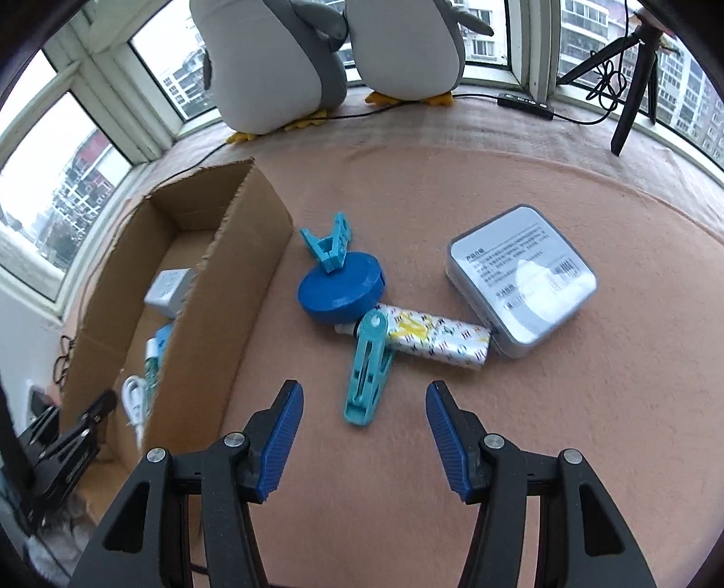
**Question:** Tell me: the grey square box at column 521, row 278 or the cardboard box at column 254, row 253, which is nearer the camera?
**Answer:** grey square box

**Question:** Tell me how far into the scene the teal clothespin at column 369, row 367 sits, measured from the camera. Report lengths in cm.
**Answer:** 13.0

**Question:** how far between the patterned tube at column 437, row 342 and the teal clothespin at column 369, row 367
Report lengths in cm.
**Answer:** 3.4

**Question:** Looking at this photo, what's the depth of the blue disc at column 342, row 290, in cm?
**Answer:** 14.6

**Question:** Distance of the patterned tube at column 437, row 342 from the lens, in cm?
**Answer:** 12.8

